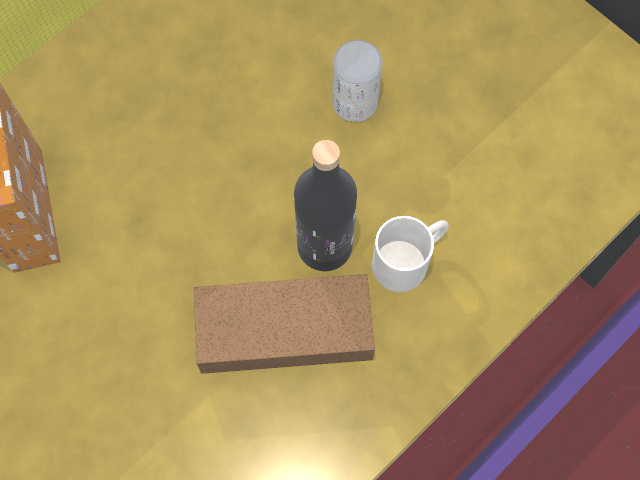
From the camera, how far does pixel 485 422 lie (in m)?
2.080

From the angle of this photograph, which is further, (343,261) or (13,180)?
(343,261)

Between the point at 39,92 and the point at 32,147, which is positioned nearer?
the point at 32,147

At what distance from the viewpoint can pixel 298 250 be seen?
53.12 inches

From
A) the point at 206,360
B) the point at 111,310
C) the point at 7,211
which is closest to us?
the point at 7,211

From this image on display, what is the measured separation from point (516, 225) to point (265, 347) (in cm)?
39.5

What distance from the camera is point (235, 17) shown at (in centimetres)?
148.8

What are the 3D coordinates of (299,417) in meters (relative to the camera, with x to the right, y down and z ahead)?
(-0.027, 0.230, 1.282)

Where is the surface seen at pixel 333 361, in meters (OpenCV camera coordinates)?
(0.018, 0.159, 1.295)

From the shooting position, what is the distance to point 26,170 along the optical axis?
126.5cm

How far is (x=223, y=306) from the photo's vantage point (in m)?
1.272

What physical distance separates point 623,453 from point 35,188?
4.463 feet

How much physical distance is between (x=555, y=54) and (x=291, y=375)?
619 mm

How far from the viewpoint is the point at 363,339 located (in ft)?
4.124

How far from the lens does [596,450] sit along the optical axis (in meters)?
2.060

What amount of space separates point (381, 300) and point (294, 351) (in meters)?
0.155

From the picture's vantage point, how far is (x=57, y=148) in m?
1.414
